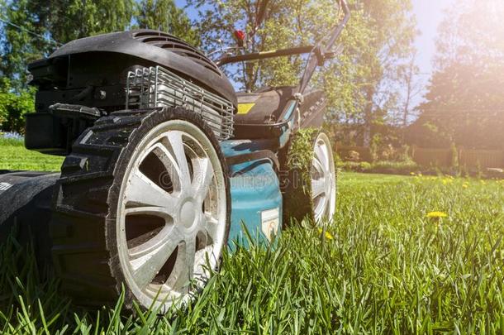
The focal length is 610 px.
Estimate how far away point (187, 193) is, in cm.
64.4
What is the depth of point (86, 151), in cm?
57.0
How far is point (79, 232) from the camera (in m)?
0.546
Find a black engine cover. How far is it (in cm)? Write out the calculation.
Position in the image: (156, 55)
Opposite edges: (67, 43), (232, 86)
Span in pixels = sqrt((232 - 67)^2 + (86 - 43)^2) = 171 px
Physical span ≈ 20.5 cm
Distance = focal length * physical span / span in pixels = 610 * 20.5 / 171 = 73.1 cm
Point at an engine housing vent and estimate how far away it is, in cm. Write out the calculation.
Position in the image: (176, 47)
Opposite edges: (135, 32), (221, 73)
Span in pixels = sqrt((221 - 135)^2 + (73 - 32)^2) = 95 px
Physical span ≈ 11.8 cm
Distance = focal length * physical span / span in pixels = 610 * 11.8 / 95 = 75.8 cm
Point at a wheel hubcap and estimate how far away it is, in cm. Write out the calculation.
Position in the image: (170, 214)
Opposite edges: (159, 303), (182, 122)
Span in pixels = sqrt((182 - 159)^2 + (303 - 122)^2) = 182 px
Physical span ≈ 19.4 cm
Distance = focal length * physical span / span in pixels = 610 * 19.4 / 182 = 65.0 cm
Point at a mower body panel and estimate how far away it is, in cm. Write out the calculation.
Position in the image: (253, 195)
Opposite edges: (245, 140), (259, 242)
Span in pixels = sqrt((259 - 245)^2 + (242 - 140)^2) = 103 px
Physical span ≈ 14.5 cm
Distance = focal length * physical span / span in pixels = 610 * 14.5 / 103 = 85.9 cm
